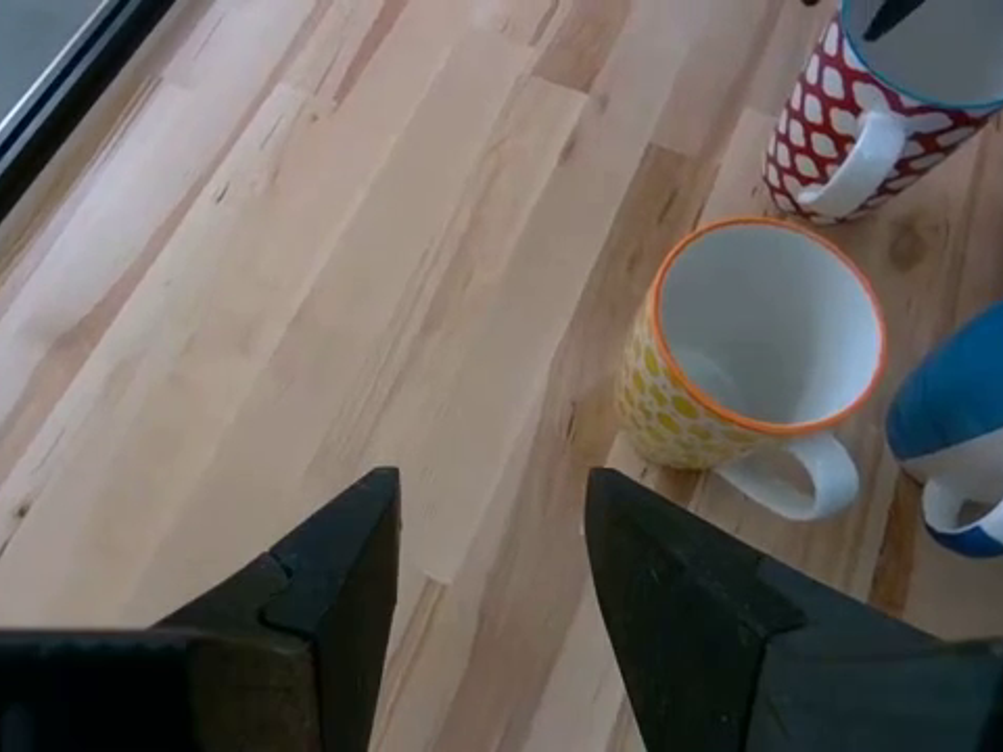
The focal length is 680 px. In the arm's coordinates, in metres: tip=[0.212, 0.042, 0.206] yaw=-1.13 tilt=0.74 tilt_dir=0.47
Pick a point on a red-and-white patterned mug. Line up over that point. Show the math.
Red-and-white patterned mug: pixel (899, 95)
Where the gripper would land: (477, 607)
Gap right in the picture ~ 0.175 m
Gap up in the picture ~ 0.191 m
Picture right, in the arm's axes = (cos(yaw), sin(yaw)) = (cos(-1.13), sin(-1.13)) = (0.427, -0.904)
Picture up, in the arm's axes = (-sin(yaw), cos(yaw)) = (0.904, 0.427)
Move = gap right * picture right + gap up * picture up = 0.175 * (0.427, -0.904) + 0.191 * (0.904, 0.427) = (0.247, -0.077) m
Target = tip + move = (0.212, 0.042) + (0.247, -0.077) = (0.459, -0.035) m
Length of the move = sqrt(0.247**2 + (-0.077)**2) = 0.259 m
Lined up to begin with (within 0.02 m)? 0.259 >= 0.02, so no
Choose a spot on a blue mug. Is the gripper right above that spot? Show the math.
Blue mug: pixel (995, 416)
Where the gripper would land: (477, 607)
Gap right in the picture ~ 0.198 m
Gap up in the picture ~ 0.063 m
Picture right, in the arm's axes = (cos(yaw), sin(yaw)) = (cos(-1.13), sin(-1.13)) = (0.427, -0.904)
Picture up, in the arm's axes = (-sin(yaw), cos(yaw)) = (0.904, 0.427)
Move = gap right * picture right + gap up * picture up = 0.198 * (0.427, -0.904) + 0.063 * (0.904, 0.427) = (0.141, -0.152) m
Target = tip + move = (0.212, 0.042) + (0.141, -0.152) = (0.353, -0.110) m
Length of the move = sqrt(0.141**2 + (-0.152)**2) = 0.207 m
Lined up (within 0.02 m)? 0.207 >= 0.02, so no
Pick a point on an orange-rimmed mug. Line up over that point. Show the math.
Orange-rimmed mug: pixel (755, 358)
Where the gripper would land: (477, 607)
Gap right in the picture ~ 0.132 m
Gap up in the picture ~ 0.108 m
Picture right, in the arm's axes = (cos(yaw), sin(yaw)) = (cos(-1.13), sin(-1.13)) = (0.427, -0.904)
Picture up, in the arm's axes = (-sin(yaw), cos(yaw)) = (0.904, 0.427)
Move = gap right * picture right + gap up * picture up = 0.132 * (0.427, -0.904) + 0.108 * (0.904, 0.427) = (0.154, -0.073) m
Target = tip + move = (0.212, 0.042) + (0.154, -0.073) = (0.366, -0.031) m
Length of the move = sqrt(0.154**2 + (-0.073)**2) = 0.170 m
Lined up to begin with (within 0.02 m)? 0.170 >= 0.02, so no
